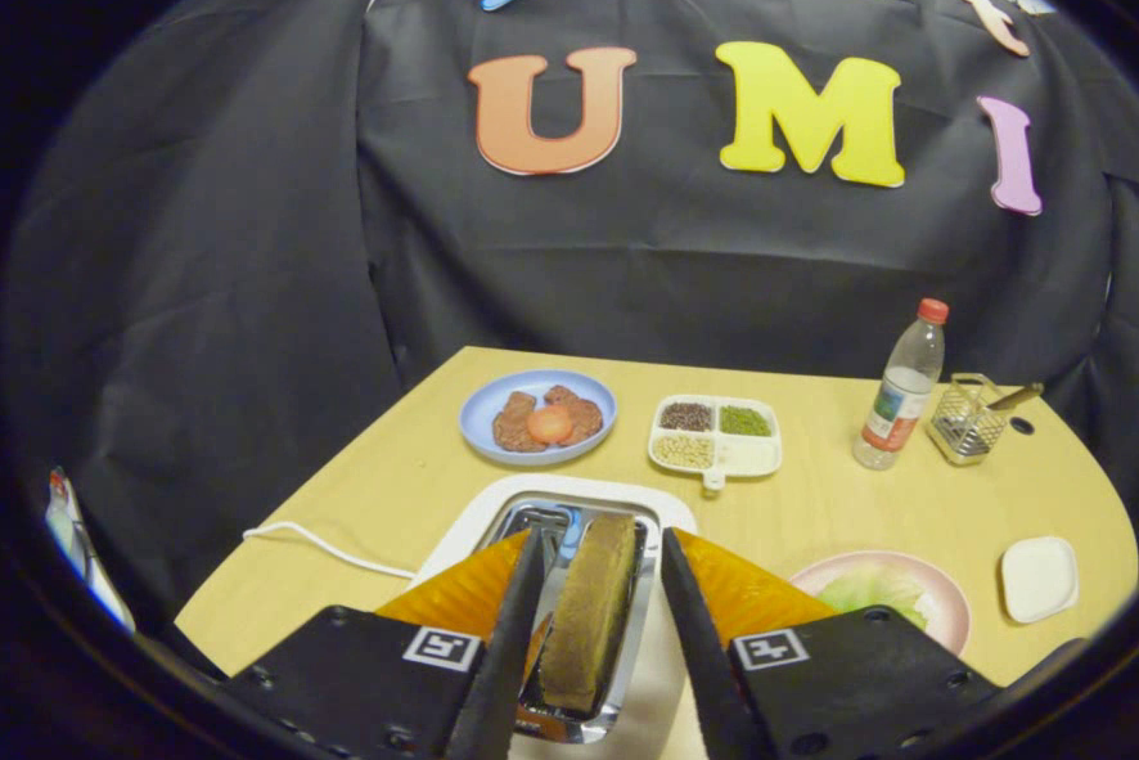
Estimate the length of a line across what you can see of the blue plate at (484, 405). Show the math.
Real size ≈ 20.2 cm
Opposite edges: (460, 417), (615, 417)
Size in pixels = 615 − 460 = 155 px
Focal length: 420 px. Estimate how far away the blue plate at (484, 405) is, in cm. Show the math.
Depth = focal length × real size / size in pixels = 420 × 20.2 / 155 = 54.7 cm
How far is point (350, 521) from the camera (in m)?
0.332
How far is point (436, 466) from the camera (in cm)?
43.7
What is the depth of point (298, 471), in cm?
62.5
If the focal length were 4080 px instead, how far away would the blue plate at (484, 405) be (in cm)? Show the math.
Depth = focal length × real size / size in pixels = 4080 × 20.2 / 155 = 531.7 cm
